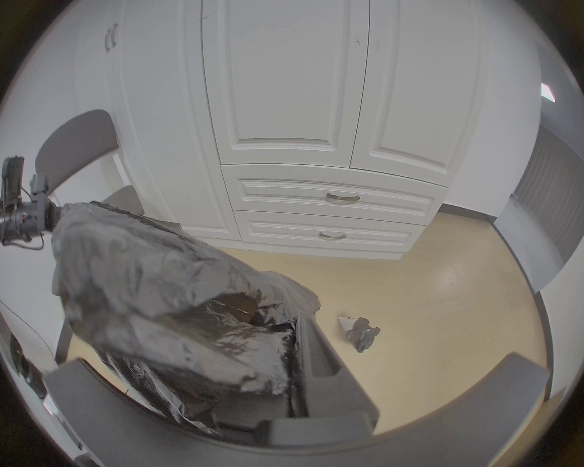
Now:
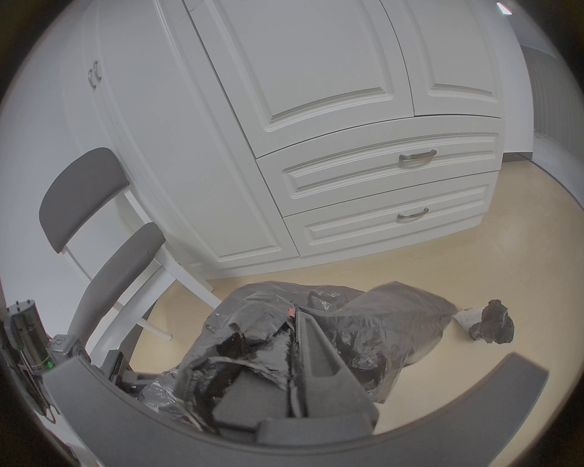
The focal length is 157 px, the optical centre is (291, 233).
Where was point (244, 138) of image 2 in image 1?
[216, 148]
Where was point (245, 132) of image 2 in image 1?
[218, 144]
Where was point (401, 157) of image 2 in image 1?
[328, 194]
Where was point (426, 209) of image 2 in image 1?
[344, 235]
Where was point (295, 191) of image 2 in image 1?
[245, 195]
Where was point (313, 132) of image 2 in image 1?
[266, 160]
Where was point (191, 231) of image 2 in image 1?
[161, 199]
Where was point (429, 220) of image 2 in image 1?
[347, 244]
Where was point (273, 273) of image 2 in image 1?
[220, 248]
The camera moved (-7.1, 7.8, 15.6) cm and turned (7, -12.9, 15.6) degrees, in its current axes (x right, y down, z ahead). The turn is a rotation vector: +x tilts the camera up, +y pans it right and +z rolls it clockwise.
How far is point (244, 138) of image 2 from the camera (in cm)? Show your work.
Match in image 1: (216, 148)
Lens distortion: too large to triangulate
Depth ≈ 32.9 cm
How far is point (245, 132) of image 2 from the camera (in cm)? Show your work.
Match in image 1: (218, 144)
Lens distortion: too large to triangulate
Depth ≈ 31.9 cm
